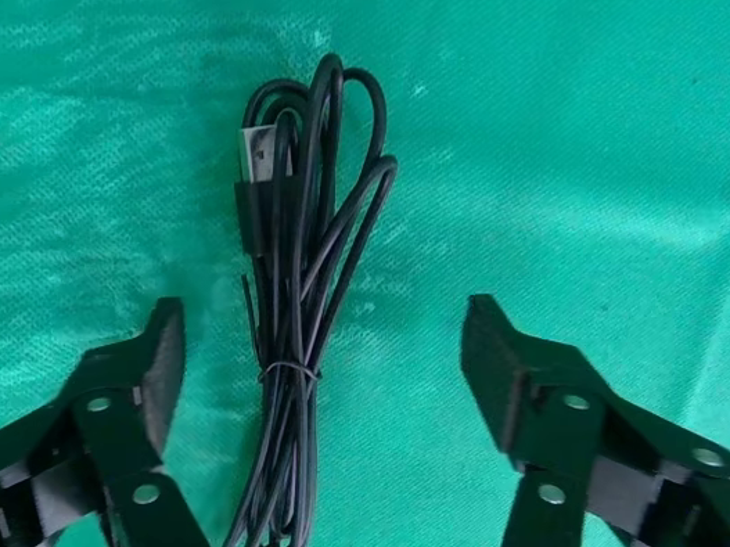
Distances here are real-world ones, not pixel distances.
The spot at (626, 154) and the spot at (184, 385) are 13.9 cm apart.
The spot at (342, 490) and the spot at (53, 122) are 13.0 cm apart.
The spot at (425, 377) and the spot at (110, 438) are 10.4 cm apart.
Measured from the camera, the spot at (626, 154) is 18.1 cm away.
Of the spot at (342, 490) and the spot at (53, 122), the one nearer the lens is the spot at (53, 122).
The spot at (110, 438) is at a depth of 9.5 cm.
